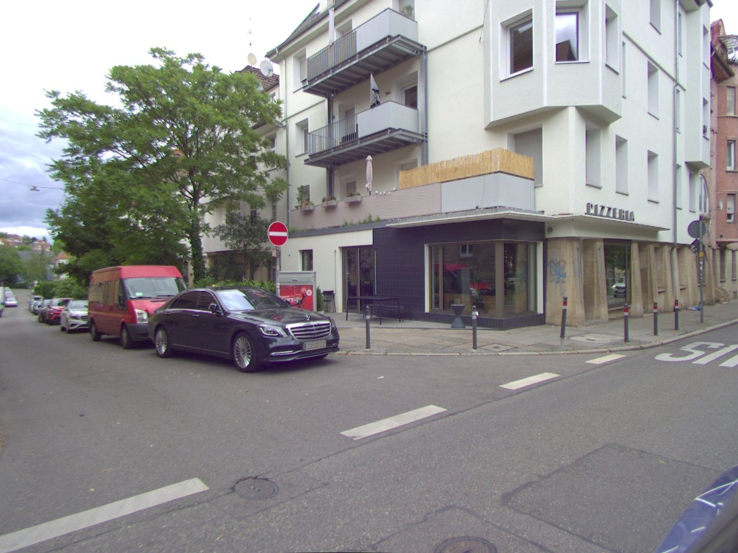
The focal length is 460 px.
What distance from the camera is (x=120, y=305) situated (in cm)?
1184

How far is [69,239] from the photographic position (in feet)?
100

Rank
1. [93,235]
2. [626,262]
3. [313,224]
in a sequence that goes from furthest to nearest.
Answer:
[93,235] > [313,224] > [626,262]

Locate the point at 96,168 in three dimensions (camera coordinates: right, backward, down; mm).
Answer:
(-12029, -19486, -4602)

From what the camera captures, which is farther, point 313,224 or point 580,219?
point 313,224

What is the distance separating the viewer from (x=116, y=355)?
10.2 metres

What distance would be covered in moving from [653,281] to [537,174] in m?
7.86

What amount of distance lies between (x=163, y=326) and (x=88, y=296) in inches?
290

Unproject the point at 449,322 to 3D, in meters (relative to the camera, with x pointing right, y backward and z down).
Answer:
(2.32, -13.54, 1.29)

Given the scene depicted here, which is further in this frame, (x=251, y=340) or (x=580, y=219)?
(x=580, y=219)

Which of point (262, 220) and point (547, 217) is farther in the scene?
point (262, 220)

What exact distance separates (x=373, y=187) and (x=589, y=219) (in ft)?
28.0

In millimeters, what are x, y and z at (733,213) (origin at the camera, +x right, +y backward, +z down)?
(22442, -29660, -3775)

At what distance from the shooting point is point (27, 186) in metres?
24.3

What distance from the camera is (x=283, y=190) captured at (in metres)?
24.6

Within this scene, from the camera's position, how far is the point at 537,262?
1398 cm

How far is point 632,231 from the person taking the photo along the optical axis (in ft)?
54.5

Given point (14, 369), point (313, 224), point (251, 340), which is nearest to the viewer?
point (251, 340)

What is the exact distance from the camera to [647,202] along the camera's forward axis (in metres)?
17.6

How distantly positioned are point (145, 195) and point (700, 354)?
17.5m

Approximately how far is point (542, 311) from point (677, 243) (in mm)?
10784

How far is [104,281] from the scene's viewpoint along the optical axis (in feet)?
43.7

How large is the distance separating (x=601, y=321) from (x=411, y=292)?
5.86 metres
